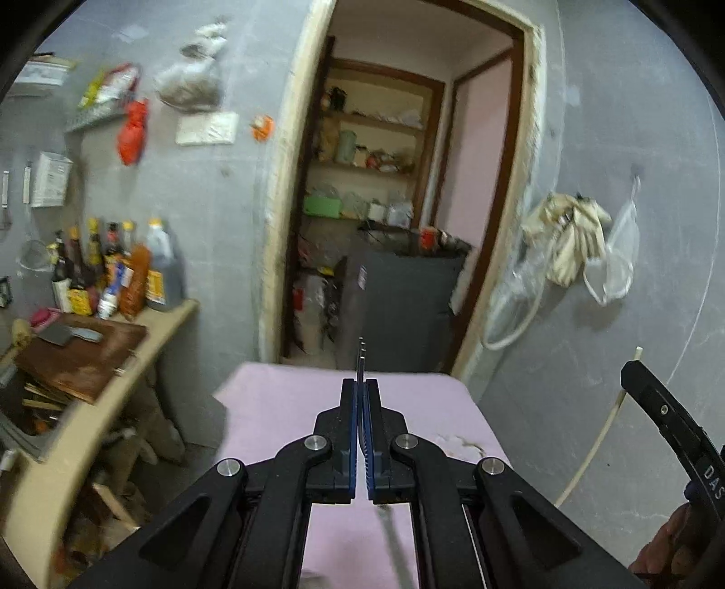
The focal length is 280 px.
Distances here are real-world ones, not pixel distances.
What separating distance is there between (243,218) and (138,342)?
0.418 metres

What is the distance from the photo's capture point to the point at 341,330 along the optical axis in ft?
5.559

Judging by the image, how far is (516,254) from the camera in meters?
0.787

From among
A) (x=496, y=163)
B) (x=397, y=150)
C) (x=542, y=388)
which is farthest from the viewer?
(x=397, y=150)

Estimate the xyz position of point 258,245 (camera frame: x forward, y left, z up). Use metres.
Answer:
(0.712, 0.272, 0.193)

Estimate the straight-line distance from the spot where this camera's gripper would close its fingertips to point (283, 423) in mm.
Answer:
362

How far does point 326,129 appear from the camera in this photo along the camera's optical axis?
1.606 m

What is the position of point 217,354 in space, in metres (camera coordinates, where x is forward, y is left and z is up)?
(0.842, 0.472, -0.127)

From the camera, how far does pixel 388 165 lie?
1.794 meters

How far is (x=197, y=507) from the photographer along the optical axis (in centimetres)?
5.0

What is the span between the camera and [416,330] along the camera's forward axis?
1330 millimetres

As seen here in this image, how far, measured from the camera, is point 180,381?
0.872 meters

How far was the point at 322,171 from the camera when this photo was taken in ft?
5.917

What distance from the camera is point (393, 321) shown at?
4.229 ft

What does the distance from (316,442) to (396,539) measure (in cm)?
33.6

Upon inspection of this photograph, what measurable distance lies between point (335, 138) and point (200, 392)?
1756mm

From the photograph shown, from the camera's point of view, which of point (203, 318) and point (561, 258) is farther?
point (203, 318)

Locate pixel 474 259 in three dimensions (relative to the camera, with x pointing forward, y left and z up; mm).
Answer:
(1176, -529, 256)

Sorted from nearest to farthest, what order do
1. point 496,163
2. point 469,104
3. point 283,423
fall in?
point 283,423
point 496,163
point 469,104

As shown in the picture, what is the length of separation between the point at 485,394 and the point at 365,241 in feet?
2.800

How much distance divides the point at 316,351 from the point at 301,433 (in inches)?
59.33

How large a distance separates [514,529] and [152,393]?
3.414 ft

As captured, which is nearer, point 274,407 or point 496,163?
point 274,407

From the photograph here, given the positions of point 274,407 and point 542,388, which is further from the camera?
point 542,388

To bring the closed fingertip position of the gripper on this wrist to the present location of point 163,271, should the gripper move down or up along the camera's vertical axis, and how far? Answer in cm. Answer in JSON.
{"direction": "up", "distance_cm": 15.5}

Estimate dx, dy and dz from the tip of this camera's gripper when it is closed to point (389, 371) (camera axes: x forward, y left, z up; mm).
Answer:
(1272, -158, -248)

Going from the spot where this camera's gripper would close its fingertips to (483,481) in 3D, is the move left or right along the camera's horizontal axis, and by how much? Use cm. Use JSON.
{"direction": "right", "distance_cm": 3.4}
